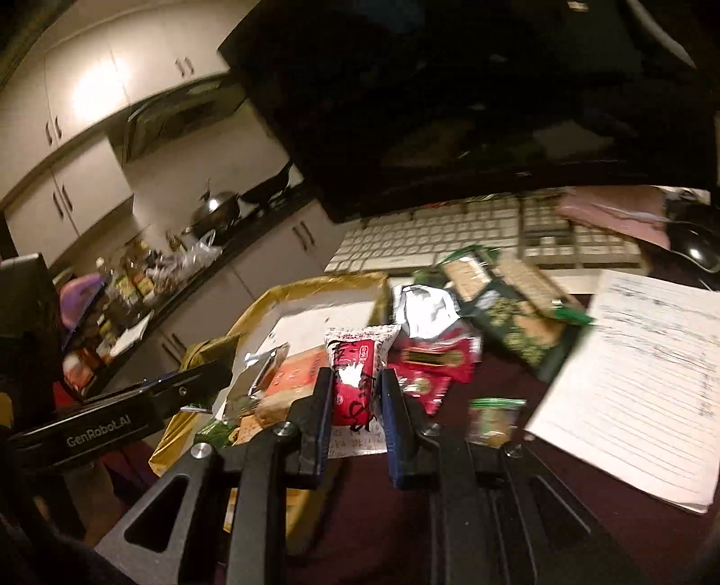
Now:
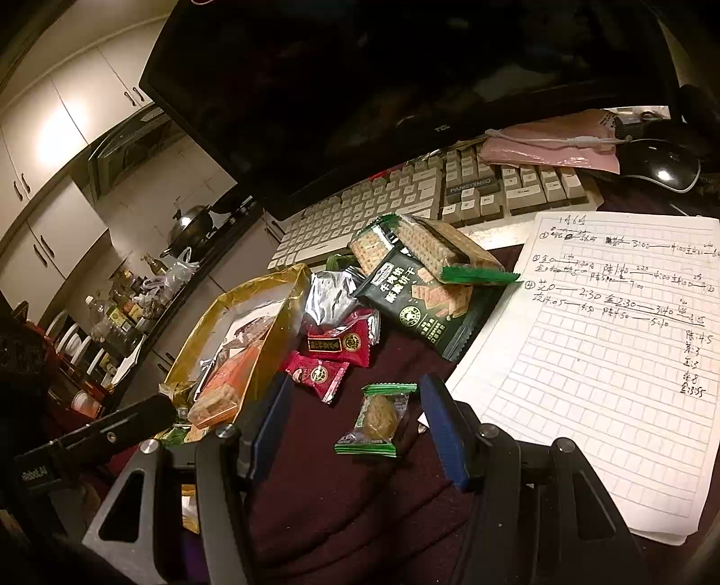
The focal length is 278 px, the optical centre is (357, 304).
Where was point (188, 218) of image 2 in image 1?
[216, 202]
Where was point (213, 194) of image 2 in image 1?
[242, 183]
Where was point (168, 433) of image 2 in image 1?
[210, 427]
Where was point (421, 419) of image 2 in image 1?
[527, 428]
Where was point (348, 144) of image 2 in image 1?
[432, 167]
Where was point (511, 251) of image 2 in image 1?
[582, 298]
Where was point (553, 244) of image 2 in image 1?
[617, 298]
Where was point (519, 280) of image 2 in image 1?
[592, 323]
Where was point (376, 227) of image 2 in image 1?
[470, 255]
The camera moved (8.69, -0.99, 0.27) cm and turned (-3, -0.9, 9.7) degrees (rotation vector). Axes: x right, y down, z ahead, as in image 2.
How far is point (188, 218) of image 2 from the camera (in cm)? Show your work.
Match in image 1: (216, 202)
Lens distortion: too large to triangulate
Depth ≈ 110.3 cm
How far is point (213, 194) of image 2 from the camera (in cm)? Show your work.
Match in image 1: (242, 183)
Lens distortion: too large to triangulate
Depth ≈ 145.4 cm
